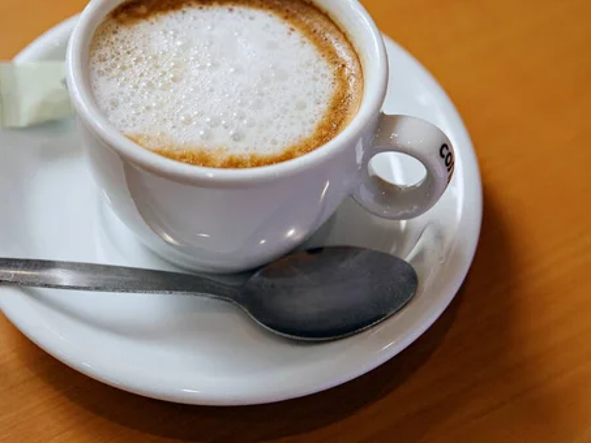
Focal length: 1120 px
[request] What's the depth of the white coffee cup in this frame in centimeters?
[reply] 28.0 centimeters
[request] Find the distance between the metal spoon and the camera. Give it in centimeters.
[reply] 30.5 centimeters
[request] What's the z-distance of the cup rim from the camera in centimeters?
[reply] 27.5 centimeters
[request] I'd like the distance from the camera to the white paper wrapper. Give it in centimeters.
[reply] 35.1 centimeters
